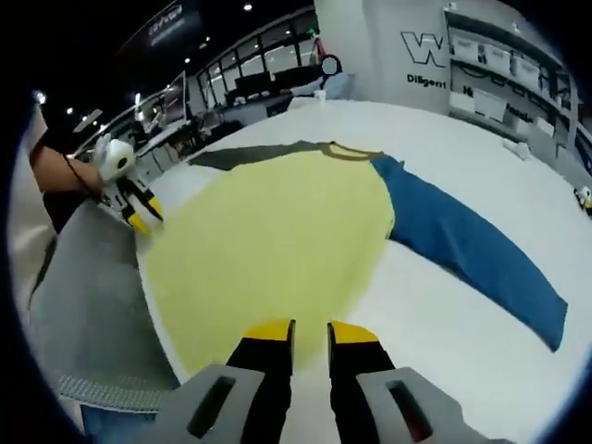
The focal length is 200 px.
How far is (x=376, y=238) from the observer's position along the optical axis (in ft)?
0.678

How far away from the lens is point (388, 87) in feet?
6.246

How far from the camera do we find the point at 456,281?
0.493 feet

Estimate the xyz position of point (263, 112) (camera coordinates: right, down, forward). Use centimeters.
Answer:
(-51.5, -140.9, 198.1)

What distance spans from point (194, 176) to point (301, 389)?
20.31 inches

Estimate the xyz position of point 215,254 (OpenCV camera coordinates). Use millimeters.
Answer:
(-114, 30, 227)

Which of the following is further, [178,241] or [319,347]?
[178,241]

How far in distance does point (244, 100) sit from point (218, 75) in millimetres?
3654

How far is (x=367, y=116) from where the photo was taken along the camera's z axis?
0.618 metres

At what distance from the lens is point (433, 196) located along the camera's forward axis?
0.797 feet

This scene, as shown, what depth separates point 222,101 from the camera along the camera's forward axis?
451.2 cm

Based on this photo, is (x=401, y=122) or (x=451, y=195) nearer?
(x=451, y=195)

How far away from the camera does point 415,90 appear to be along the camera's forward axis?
170.0 centimetres

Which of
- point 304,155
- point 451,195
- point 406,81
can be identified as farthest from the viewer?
point 406,81

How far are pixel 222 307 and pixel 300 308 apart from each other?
7.9 centimetres

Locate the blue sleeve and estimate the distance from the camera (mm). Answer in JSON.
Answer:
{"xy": [462, 249], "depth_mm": 174}

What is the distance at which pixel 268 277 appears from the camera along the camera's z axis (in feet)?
0.634

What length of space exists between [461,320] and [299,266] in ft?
0.562
